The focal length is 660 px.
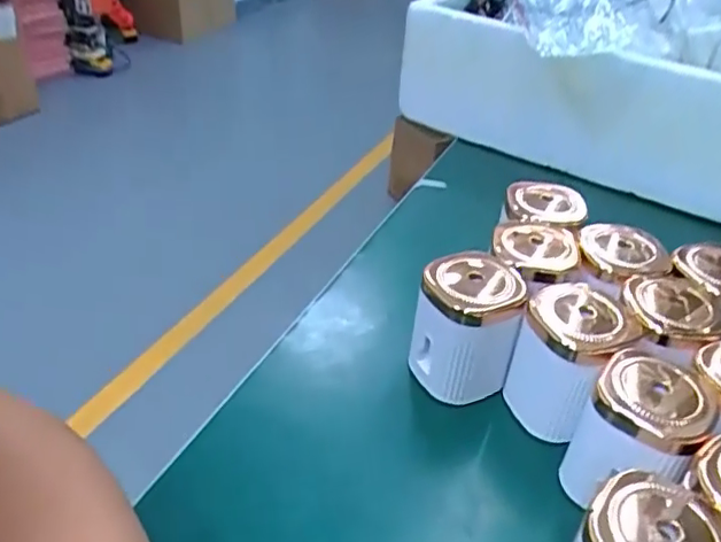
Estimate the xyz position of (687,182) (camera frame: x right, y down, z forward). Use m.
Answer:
(0.302, -0.082, 0.606)

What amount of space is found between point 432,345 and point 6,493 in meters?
0.229

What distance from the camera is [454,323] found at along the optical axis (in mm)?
377

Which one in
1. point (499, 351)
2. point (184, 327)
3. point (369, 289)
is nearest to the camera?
point (499, 351)

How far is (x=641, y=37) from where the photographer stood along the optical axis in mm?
583

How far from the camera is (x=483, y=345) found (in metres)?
0.385

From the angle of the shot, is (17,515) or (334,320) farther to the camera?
(334,320)

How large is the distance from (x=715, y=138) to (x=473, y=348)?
0.349m

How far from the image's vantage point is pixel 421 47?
29.74 inches

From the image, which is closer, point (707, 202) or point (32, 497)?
point (32, 497)

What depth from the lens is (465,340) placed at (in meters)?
0.385

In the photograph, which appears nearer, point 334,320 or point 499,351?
point 499,351

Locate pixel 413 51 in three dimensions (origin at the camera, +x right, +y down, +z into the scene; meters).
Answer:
(0.061, -0.251, 0.750)

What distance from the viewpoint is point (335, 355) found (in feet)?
1.468

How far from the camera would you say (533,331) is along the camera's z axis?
376mm

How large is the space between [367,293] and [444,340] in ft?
0.364

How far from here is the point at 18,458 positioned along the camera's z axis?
270 mm

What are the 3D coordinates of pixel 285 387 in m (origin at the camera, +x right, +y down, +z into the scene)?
(-0.048, 0.075, 0.420)

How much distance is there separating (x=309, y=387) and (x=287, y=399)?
1.7 cm

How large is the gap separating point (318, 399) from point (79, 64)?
2489 millimetres

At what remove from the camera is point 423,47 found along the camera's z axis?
0.758 meters

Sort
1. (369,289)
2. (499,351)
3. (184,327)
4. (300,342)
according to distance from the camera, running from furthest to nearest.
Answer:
(184,327), (369,289), (300,342), (499,351)

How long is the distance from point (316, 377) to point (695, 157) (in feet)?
1.332
